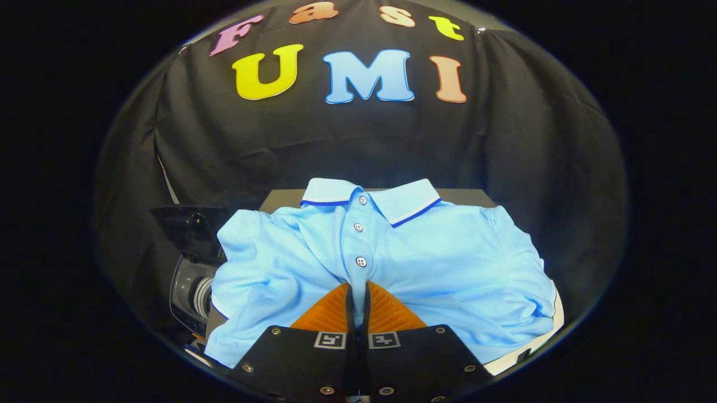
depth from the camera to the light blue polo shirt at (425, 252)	17 centimeters
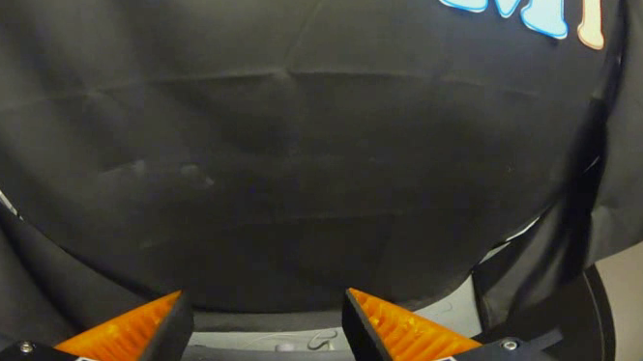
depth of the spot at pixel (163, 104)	49 centimeters
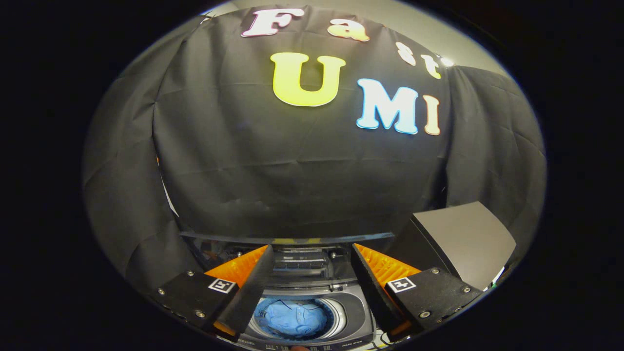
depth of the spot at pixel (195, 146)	49 centimeters
